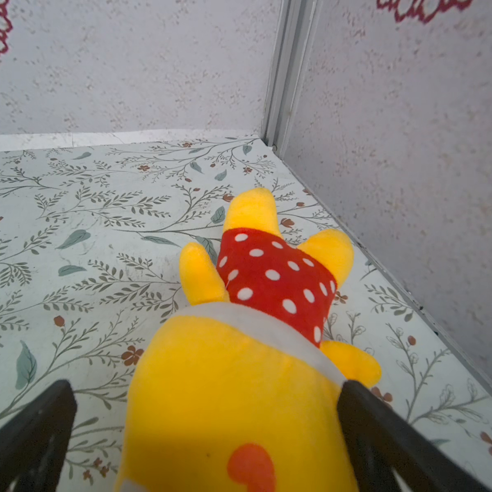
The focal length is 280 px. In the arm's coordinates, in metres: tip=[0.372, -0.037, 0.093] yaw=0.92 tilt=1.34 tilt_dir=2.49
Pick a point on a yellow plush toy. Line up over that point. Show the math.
Yellow plush toy: pixel (243, 341)
Going straight down, the gripper lands at: (209, 397)
Error right in the image ≈ 0.014 m
Error up in the image ≈ 0.020 m
Image right, in the arm's axes = (cos(yaw), sin(yaw)) = (cos(0.92), sin(0.92)) = (0.606, 0.796)
Image up, in the arm's axes = (-sin(yaw), cos(yaw)) = (-0.796, 0.606)
Move = error right × image right + error up × image up = 0.014 × (0.606, 0.796) + 0.020 × (-0.796, 0.606) = (-0.007, 0.023) m
Target = tip + move = (0.372, -0.037) + (-0.007, 0.023) = (0.365, -0.014) m
Length of the move = √((-0.007)² + 0.023²) = 0.024 m
Already lined up (within 0.02 m)? 0.024 ≥ 0.02, so no
